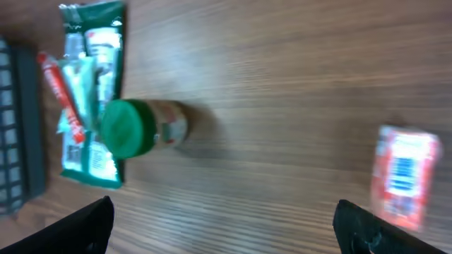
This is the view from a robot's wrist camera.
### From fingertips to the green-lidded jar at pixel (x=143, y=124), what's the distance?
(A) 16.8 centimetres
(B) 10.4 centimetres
A

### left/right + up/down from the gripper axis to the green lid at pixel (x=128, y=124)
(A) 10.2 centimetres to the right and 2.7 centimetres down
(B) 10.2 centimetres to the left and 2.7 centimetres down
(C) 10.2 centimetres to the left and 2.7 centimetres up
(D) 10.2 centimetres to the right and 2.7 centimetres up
B

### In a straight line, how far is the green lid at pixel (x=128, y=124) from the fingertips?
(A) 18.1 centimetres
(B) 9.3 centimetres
A

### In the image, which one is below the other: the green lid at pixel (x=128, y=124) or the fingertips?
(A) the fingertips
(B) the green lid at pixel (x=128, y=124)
A

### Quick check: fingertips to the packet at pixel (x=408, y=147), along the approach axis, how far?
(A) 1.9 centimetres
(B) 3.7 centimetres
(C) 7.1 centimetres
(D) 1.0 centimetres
C

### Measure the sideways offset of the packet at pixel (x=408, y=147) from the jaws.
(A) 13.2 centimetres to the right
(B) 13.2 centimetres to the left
A

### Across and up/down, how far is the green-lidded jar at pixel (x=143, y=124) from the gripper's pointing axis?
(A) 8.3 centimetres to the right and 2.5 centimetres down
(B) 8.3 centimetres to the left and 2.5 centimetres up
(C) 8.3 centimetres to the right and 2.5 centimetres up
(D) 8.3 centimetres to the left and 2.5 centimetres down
D

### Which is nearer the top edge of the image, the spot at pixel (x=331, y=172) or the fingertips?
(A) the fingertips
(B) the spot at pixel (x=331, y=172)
B

